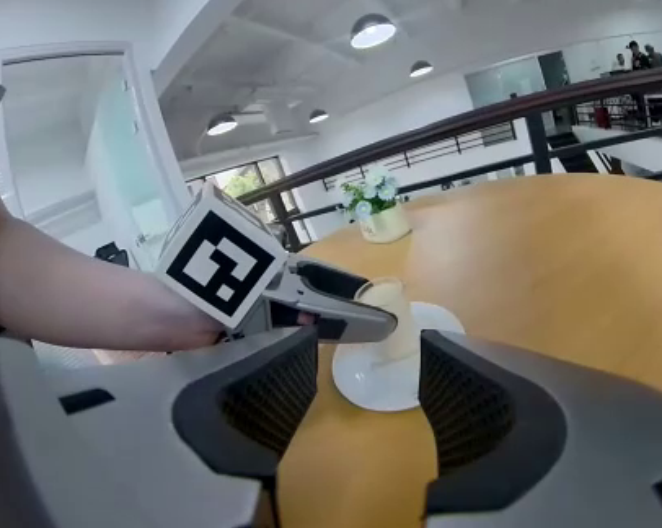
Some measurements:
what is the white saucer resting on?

the white saucer is on the wooden table.

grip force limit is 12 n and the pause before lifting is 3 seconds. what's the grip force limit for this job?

the grip force limit is 12 n.

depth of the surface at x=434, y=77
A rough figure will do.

4.3 metres

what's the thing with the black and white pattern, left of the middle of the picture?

a white cube with a marker

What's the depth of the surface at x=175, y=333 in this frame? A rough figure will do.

0.2 metres

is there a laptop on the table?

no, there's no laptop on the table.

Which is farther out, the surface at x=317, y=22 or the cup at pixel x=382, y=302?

The surface at x=317, y=22

